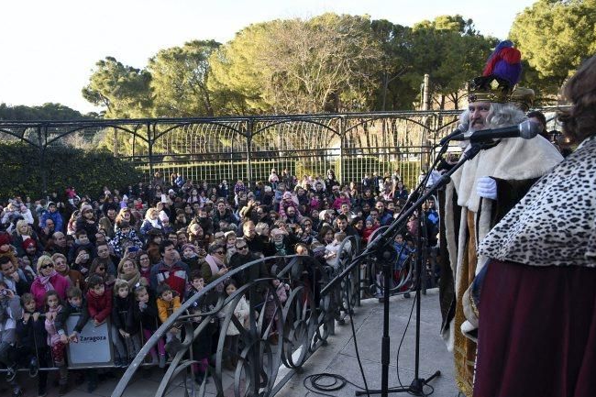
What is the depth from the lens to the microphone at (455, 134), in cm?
234.4
